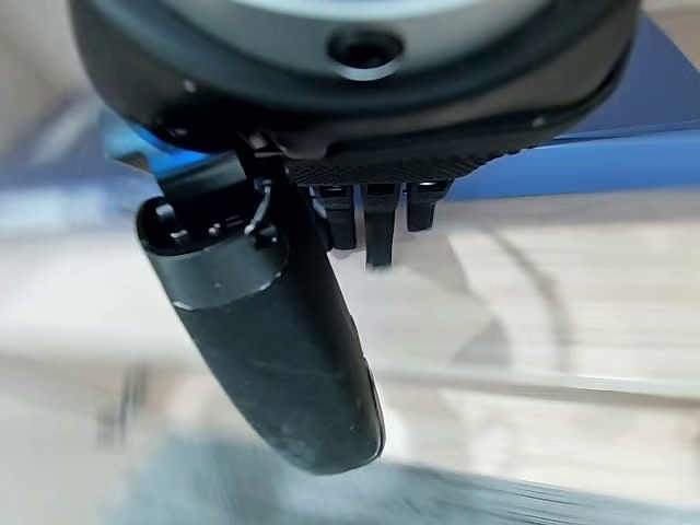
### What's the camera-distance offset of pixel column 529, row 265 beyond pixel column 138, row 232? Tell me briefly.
About 10.8 centimetres.

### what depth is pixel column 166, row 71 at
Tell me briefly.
Depth: 4.6 centimetres.

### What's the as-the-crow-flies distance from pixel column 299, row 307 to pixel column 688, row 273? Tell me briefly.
The distance is about 18.9 centimetres.

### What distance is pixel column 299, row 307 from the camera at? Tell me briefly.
Roughly 7.2 centimetres from the viewpoint.

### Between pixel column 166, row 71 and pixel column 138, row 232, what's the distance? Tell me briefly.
About 3.2 centimetres.

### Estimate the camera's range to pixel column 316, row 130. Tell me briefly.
Pixel column 316, row 130 sits about 5.4 centimetres away.

